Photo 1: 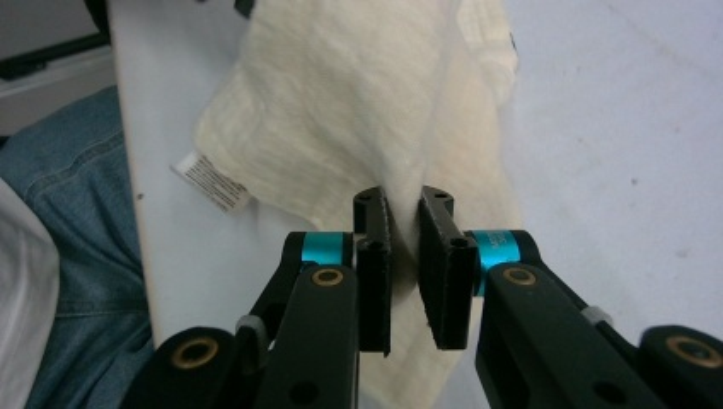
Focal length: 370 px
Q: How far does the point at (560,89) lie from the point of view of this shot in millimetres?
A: 175 mm
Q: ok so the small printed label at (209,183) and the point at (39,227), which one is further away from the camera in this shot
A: the point at (39,227)
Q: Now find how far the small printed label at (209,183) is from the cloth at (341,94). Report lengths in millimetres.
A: 86 mm
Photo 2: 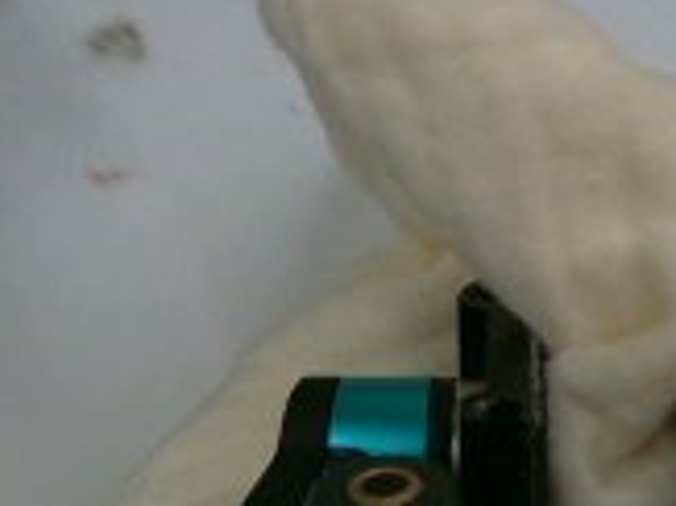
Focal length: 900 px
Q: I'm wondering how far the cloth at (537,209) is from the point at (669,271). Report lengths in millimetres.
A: 16 mm
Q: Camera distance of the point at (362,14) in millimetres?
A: 115 mm
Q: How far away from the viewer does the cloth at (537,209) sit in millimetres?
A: 95 mm
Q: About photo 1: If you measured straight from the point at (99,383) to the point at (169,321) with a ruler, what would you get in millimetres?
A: 128 mm
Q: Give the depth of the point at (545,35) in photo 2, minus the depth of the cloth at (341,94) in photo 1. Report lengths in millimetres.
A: -21 mm
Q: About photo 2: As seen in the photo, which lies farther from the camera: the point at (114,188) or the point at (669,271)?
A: the point at (114,188)
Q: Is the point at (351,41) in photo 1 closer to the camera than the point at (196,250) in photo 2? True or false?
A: true
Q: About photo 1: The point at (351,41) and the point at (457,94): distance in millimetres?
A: 54 mm
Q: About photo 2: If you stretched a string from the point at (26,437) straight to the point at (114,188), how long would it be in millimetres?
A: 72 mm
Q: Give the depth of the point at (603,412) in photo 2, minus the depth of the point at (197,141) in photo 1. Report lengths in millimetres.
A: -88 mm
